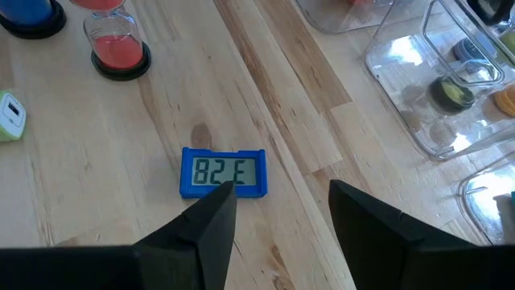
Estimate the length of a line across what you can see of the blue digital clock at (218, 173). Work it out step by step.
True size ≈ 6.3 cm
Edges: (180, 173), (267, 173)
Apparent size = 267 − 180 = 87 px
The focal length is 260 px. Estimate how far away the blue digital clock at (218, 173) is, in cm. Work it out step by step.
Depth = focal length × true size / apparent size = 260 × 6.3 / 87 = 18.8 cm
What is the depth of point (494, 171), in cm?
26.3
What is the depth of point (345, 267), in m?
0.20
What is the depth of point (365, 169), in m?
0.23
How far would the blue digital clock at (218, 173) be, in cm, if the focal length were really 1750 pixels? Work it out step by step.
Depth = focal length × true size / apparent size = 1750 × 6.3 / 87 = 126.7 cm
